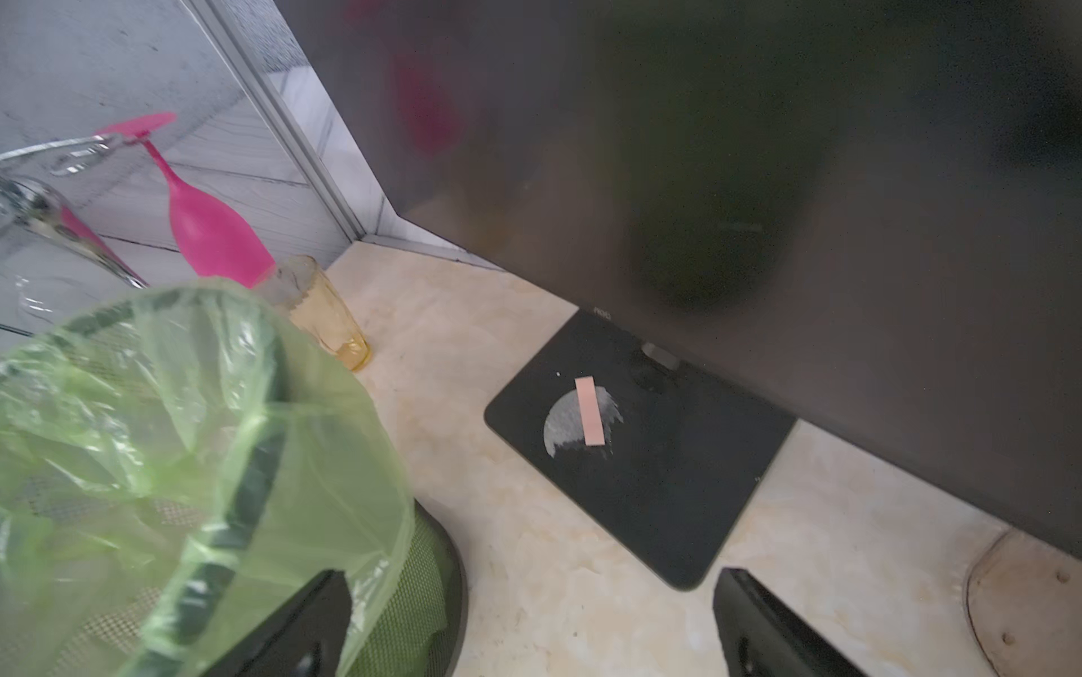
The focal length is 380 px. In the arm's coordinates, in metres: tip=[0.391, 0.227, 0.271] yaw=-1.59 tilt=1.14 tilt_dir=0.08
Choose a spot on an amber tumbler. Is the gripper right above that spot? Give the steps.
Amber tumbler: pixel (327, 316)
Where the gripper would land: (607, 637)
Error right in the image: about -0.288 m
Error up in the image: about 0.284 m
Image right, in the arm's axes = (cos(yaw), sin(yaw)) = (cos(-1.59), sin(-1.59)) = (-0.019, -1.000)
Image up, in the arm's axes = (-sin(yaw), cos(yaw)) = (1.000, -0.019)
Move = error right * image right + error up * image up = -0.288 * (-0.019, -1.000) + 0.284 * (1.000, -0.019) = (0.289, 0.283) m
New position = tip + move = (0.391, 0.227) + (0.289, 0.283) = (0.680, 0.510) m
Distance to move = sqrt(0.289^2 + 0.283^2) = 0.404 m
Lined up (within 0.02 m)? 0.404 >= 0.02, so no
